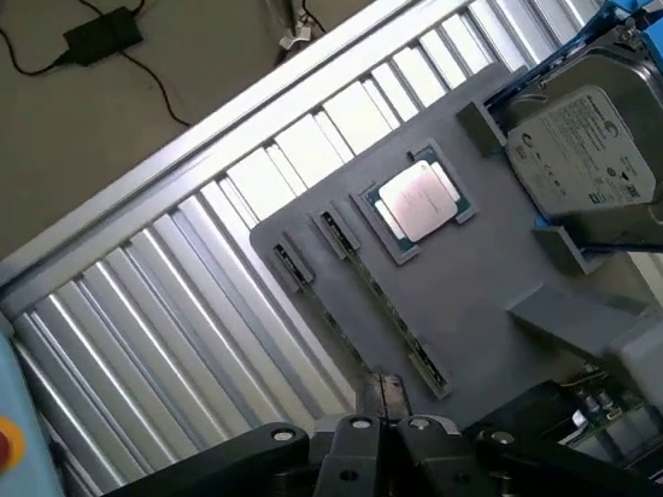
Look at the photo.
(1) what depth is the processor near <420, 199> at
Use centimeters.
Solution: Approximately 30.4 cm
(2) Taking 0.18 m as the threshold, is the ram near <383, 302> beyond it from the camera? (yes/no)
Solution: Yes
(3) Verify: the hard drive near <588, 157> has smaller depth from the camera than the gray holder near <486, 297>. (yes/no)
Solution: Yes
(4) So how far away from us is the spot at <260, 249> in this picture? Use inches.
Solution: Approximately 12.7 in
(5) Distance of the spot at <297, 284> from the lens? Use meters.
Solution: Approximately 0.298 m
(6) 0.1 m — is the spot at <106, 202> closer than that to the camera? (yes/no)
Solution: No
